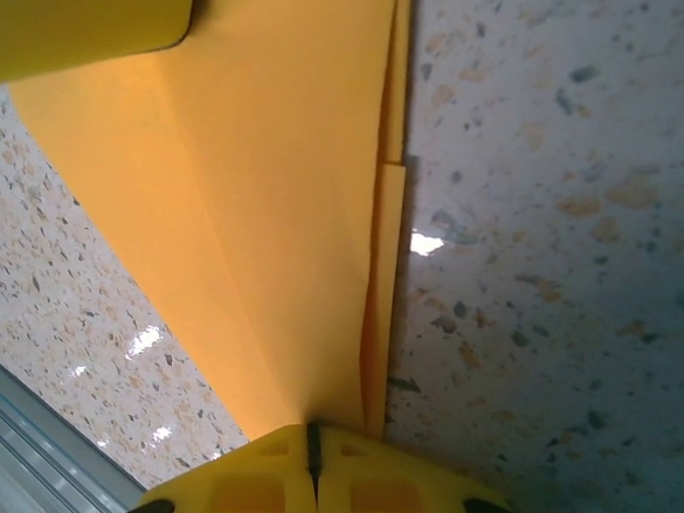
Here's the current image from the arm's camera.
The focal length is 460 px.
Prompt: Tell the distance of the fingers tips to the paper near (225, 156). A rough figure will do. Spell it out.
Response: six centimetres

